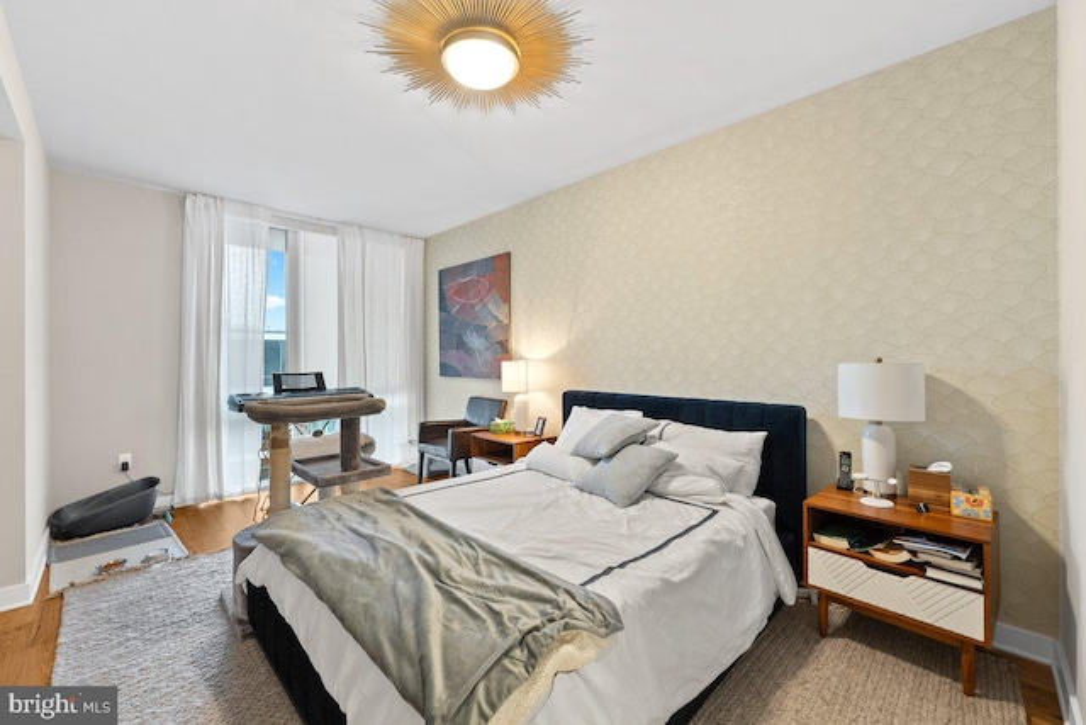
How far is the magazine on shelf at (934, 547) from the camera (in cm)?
185.9
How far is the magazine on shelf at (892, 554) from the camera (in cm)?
194.6
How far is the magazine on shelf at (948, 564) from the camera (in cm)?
178.5
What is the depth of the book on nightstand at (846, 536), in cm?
210.4
